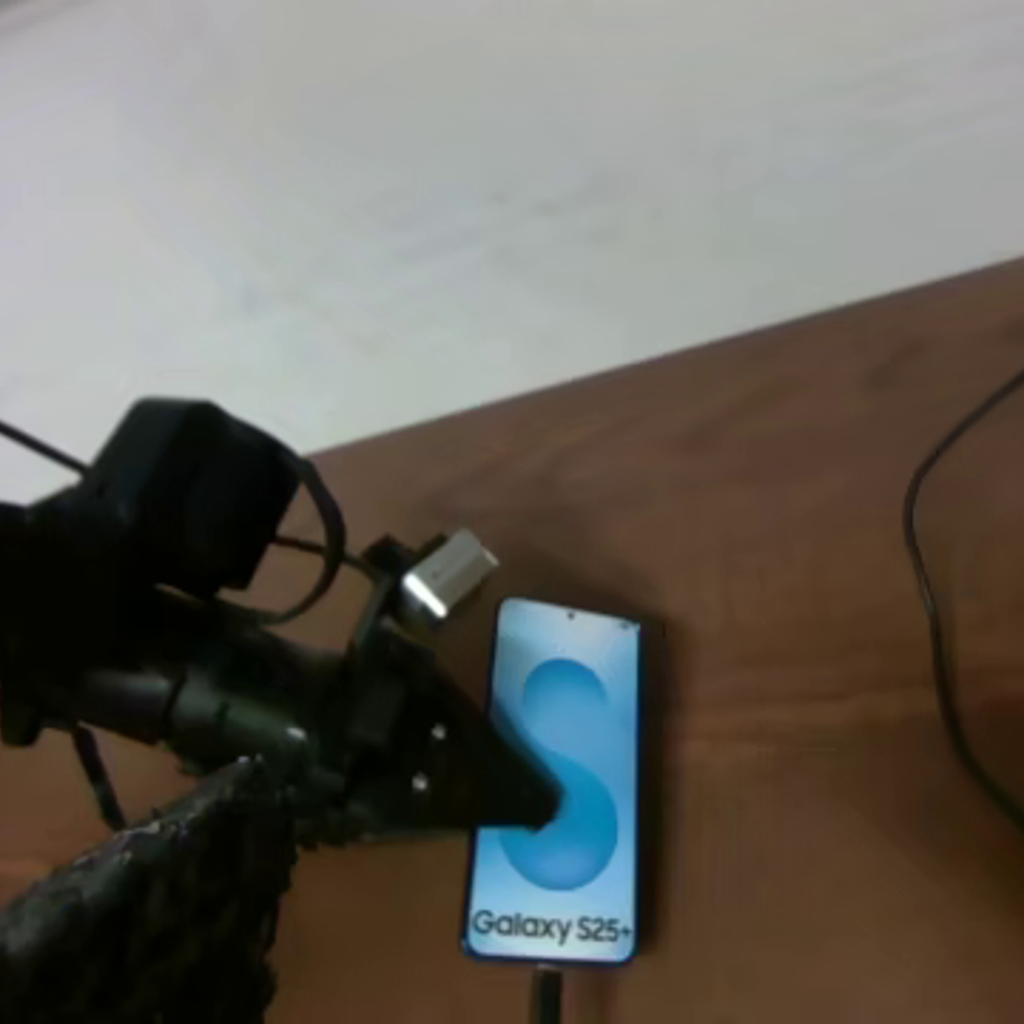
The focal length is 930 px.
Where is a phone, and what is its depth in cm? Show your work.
Pixel: (553, 877)
Edges: (547, 963), (578, 608)
Size in pixels = sqrt((578 - 547)**2 + (963 - 608)**2) = 356 px
True size ~ 15.2 cm
Depth = focal length * true size / size in pixels = 930 * 15.2 / 356 = 39.7 cm
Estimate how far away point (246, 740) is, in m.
0.333
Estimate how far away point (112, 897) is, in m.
0.068
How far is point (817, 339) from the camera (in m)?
0.662
